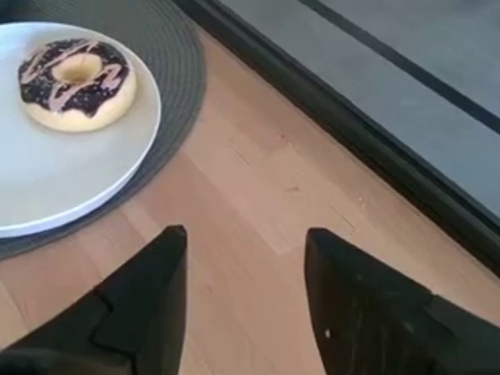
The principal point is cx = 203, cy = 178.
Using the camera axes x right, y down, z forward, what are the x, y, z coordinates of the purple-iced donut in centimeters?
-9.0, -6.6, 34.9

